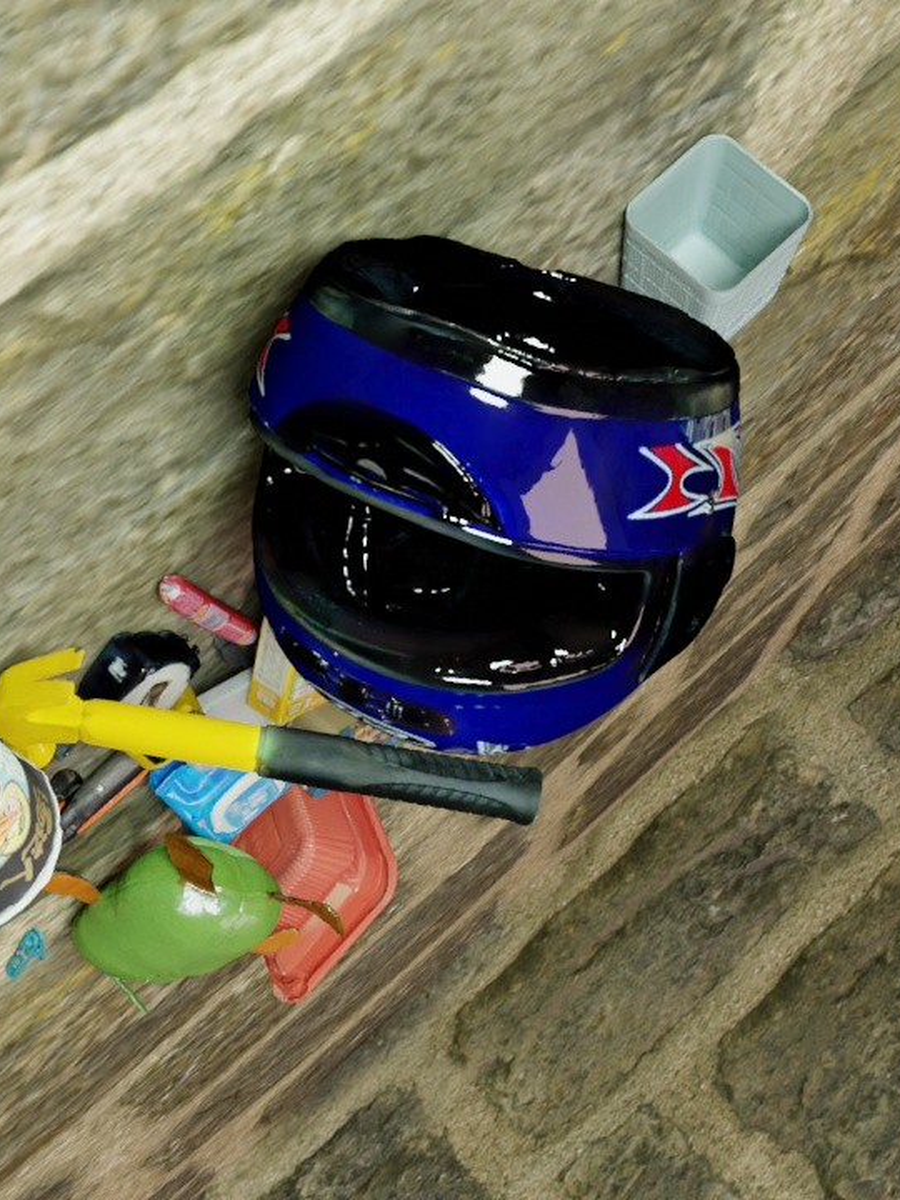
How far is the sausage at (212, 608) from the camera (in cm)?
93.3
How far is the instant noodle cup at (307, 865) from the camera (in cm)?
125.1
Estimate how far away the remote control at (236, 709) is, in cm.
103.7
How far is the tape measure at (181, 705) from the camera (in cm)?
96.0
